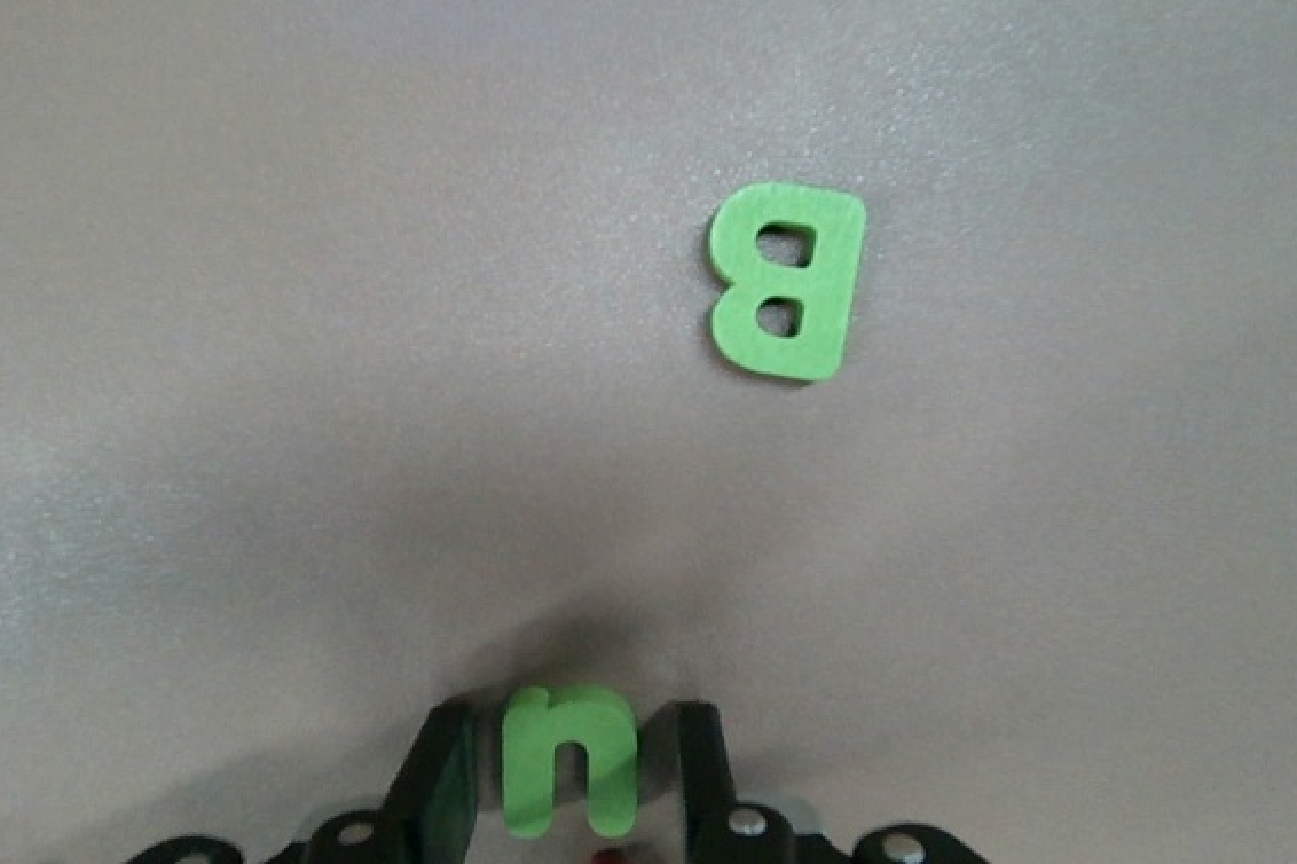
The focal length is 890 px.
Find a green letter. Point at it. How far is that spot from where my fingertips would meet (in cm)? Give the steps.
Where the fingertips would meet: pixel (576, 750), depth ≈ 16.4 cm
Green letter: pixel (816, 287), depth ≈ 14.5 cm
Ahead = object depth - fingertip depth = 14.5 - 16.4 = -1.9 cm
Right of the fingertips ≈ 4.0 cm
Down from the fingertips ≈ -8.3 cm
Distance = √(ahead² + right² + down²) = √((-1.9)² + 4.0² + (-8.3)²) = 9.4 cm
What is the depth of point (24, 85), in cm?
14.6
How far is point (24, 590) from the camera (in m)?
0.15
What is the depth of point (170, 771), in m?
0.16
